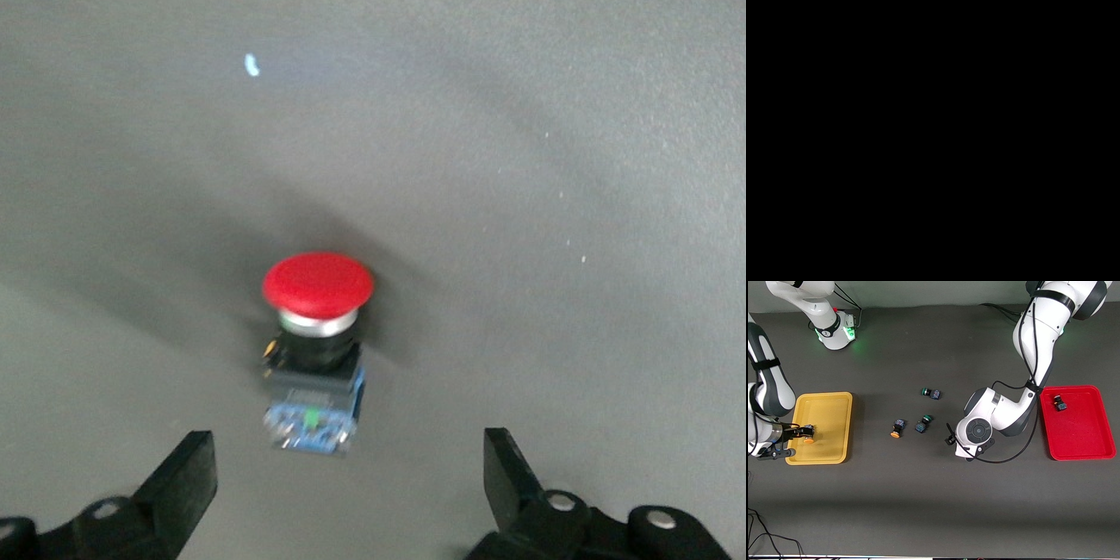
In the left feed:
Of the two, the spot at column 476, row 467 and the red-capped button at column 316, row 351, the one nearest the camera is the red-capped button at column 316, row 351.
Comparing the spot at column 97, row 308 and the spot at column 431, row 59, the more distant object is the spot at column 97, row 308.
The 3D distance between the red-capped button at column 316, row 351 and the spot at column 311, row 454 comes to 9 centimetres.
From where the picture was taken, the spot at column 342, row 440 is about 18 centimetres away.
The spot at column 71, row 372 has a depth from the camera of 23 centimetres.
The spot at column 311, row 454 and the spot at column 447, row 189 differ in depth, and the closer of them is the spot at column 447, row 189.
